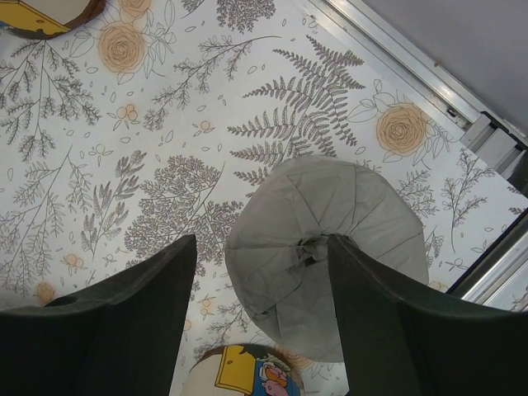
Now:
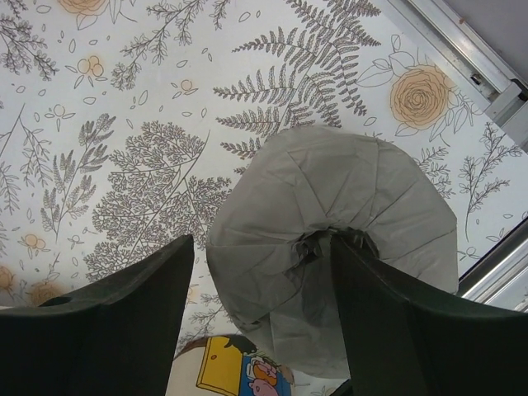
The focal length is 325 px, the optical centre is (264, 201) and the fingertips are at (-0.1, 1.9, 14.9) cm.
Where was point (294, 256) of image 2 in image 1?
[295, 258]
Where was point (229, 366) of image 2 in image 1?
[244, 369]
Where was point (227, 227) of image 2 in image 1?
[241, 235]
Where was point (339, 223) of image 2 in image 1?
[329, 230]
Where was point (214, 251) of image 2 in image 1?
[230, 254]
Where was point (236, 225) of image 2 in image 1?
[247, 233]
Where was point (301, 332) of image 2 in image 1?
[302, 320]
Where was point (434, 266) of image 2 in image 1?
[407, 263]
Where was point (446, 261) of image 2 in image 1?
[416, 259]
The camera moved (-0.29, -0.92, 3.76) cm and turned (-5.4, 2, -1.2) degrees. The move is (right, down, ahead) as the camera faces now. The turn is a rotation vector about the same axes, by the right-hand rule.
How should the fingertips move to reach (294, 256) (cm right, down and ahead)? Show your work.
In image 1: (295, 258)
Lens distortion: small
Corrected for the turn = (295, 258) rotated by (5.4, -2, 1.2) degrees = (282, 227)
Disparity in y = 227 - 256 = -29 px
Pixels from centre = 227 - 201 = 26 px
Depth = (focal length * move down - pixels from centre * move ahead) / disparity = (325 * (-0.92) - 26 * 3.76) / (-29) = (-299 - 97.76) / (-29) = -396.76 / (-29) = 13.7 cm
Right of the camera = (x - centre x) * depth / focal length = (294 - 264) * 13.7 / 325 = 1.3 cm
Down from the camera = (y - centre y) * depth / focal length = (256 - 201) * 13.7 / 325 = 2.3 cm
Offset = (right, down, depth) - fingertips = (1.3, 2.3, 13.7) - (-0.1, 1.9, 14.9) = (1.4, 0.4, -1.2) cm
Between the fingers? yes
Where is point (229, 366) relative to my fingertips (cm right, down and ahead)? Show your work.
In image 1: (244, 369)
Lens distortion: small
Corrected for the turn = (244, 369) rotated by (5.4, -2, 1.2) degrees = (231, 332)
Disparity in y = 332 - 366 = -34 px
Pixels from centre = 332 - 201 = 131 px
Depth = (focal length * move down - pixels from centre * move ahead) / disparity = (325 * (-0.92) - 131 * 3.76) / (-34) = (-299 - 492.56) / (-34) = -791.56 / (-34) = 23.3 cm
Right of the camera = (x - centre x) * depth / focal length = (229 - 264) * 23.3 / 325 = -2.5 cm
Down from the camera = (y - centre y) * depth / focal length = (366 - 201) * 23.3 / 325 = 11.8 cm
Offset = (right, down, depth) - fingertips = (-2.5, 11.8, 23.3) - (-0.1, 1.9, 14.9) = (-2.4, 9.9, 8.4) cm
Between the fingers? no
